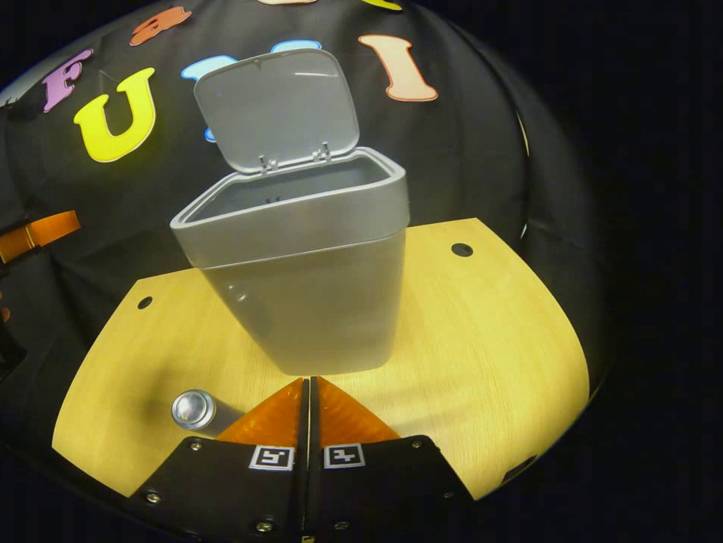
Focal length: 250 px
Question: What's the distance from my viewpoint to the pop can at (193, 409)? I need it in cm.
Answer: 16 centimeters.

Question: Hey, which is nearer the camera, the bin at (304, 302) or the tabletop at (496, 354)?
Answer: The bin.

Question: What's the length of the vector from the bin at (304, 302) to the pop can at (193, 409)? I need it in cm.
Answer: 18 centimeters.

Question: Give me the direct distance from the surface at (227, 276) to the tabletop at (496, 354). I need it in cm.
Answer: 39 centimeters.

